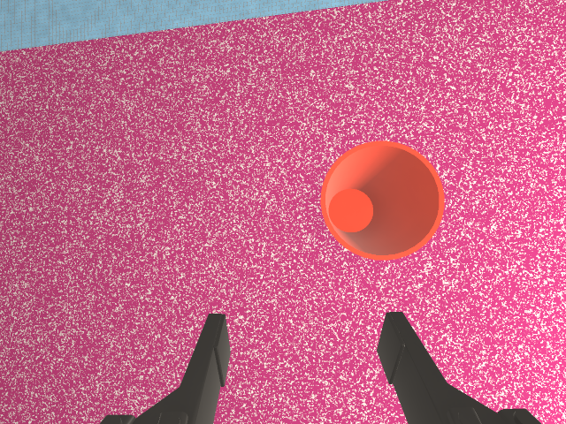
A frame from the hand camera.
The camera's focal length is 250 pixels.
The in-plane displacement between the gripper axis and the point at (107, 348) amounts to 207 millimetres left and 176 millimetres down.
The distance from the fingertips to the cup near (382, 200) is 169 millimetres.
The distance from the camera to the point at (298, 264) is 274 millimetres.
The gap between the jaw tips and the point at (357, 252) is about 69 millimetres.
Along the tool axis, the point at (107, 348) sits beyond the tool tip by 120 millimetres.
